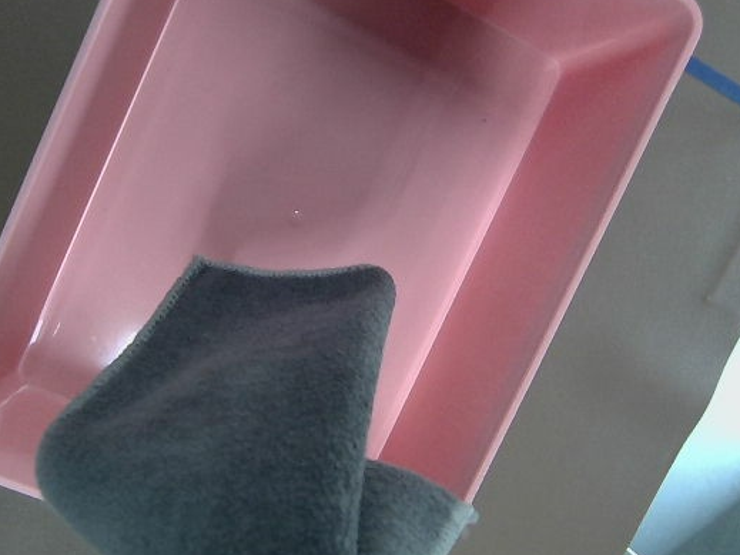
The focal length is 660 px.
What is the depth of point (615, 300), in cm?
42.0
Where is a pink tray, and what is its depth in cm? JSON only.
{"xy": [439, 120], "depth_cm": 39.1}
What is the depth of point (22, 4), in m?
0.356
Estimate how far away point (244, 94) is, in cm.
37.4
